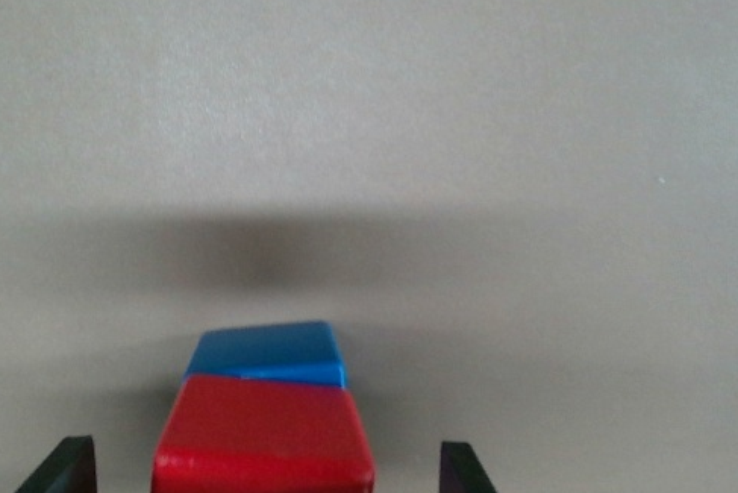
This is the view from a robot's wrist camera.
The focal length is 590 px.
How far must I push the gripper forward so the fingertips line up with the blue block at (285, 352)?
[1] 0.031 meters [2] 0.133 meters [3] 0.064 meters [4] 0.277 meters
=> 1
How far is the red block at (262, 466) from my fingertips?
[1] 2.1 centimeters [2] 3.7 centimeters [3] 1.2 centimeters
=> 2
